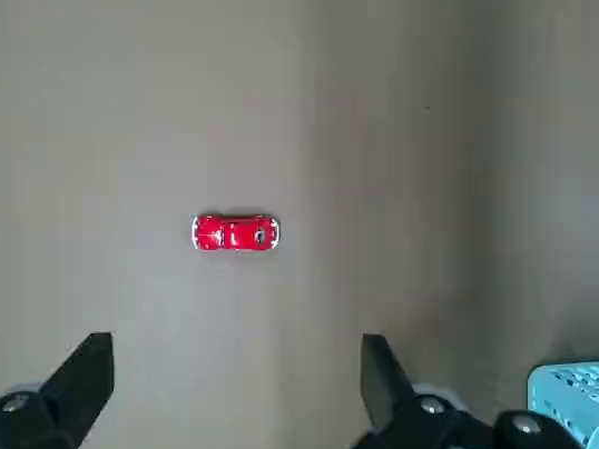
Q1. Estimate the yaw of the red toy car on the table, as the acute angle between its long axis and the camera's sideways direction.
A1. 1 degree.

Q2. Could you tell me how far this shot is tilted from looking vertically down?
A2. 10 degrees.

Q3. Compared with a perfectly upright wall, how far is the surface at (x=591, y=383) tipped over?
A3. 6 degrees.

